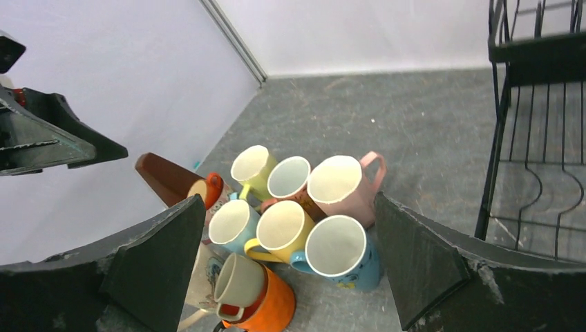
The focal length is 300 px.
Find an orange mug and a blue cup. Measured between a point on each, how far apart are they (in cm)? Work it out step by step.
Orange mug: at (271, 318), depth ≈ 41.2 cm
Blue cup: at (341, 255), depth ≈ 40.2 cm
Difference across the image ≈ 13.0 cm
Depth difference = 41.2 - 40.2 = 1.0 cm
Straight-line distance = √(difference across the image² + depth difference²) = √(13.0² + 1.0²) = 13.0 cm
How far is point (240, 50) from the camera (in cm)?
96.3
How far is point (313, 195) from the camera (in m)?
0.428
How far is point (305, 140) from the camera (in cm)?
69.4
